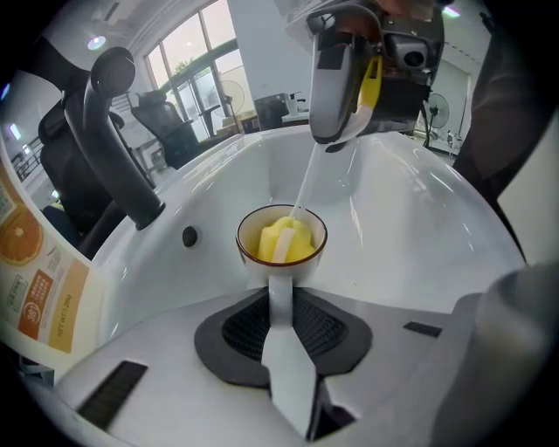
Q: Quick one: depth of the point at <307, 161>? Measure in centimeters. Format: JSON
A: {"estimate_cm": 26.4}
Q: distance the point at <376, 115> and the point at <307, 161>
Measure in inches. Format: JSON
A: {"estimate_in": 7.6}
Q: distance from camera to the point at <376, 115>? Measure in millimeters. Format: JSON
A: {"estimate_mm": 76}
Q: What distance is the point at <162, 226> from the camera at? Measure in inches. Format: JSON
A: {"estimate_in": 4.0}
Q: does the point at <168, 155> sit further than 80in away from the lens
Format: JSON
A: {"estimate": false}
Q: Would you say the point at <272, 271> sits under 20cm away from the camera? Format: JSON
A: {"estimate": true}
